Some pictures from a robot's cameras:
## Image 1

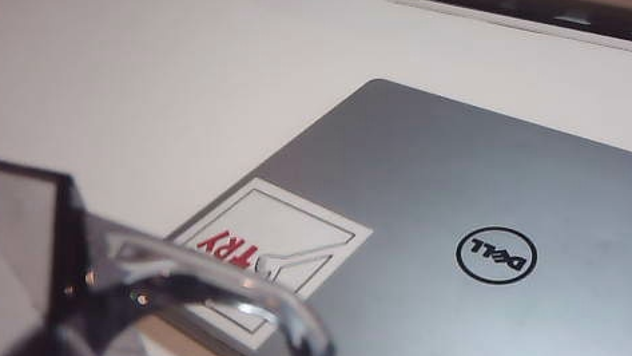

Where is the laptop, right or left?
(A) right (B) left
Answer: A
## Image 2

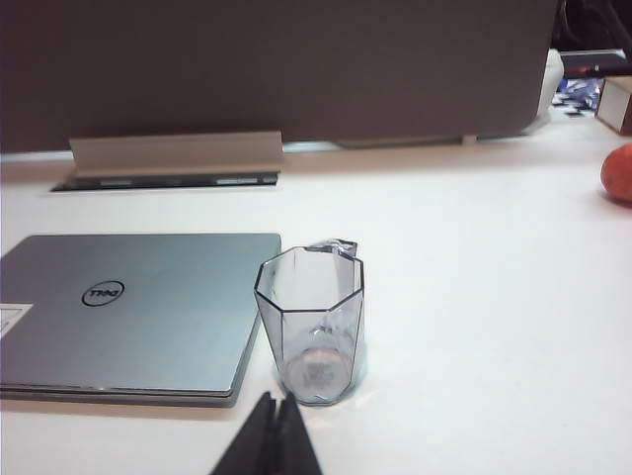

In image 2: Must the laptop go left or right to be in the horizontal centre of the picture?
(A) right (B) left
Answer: A
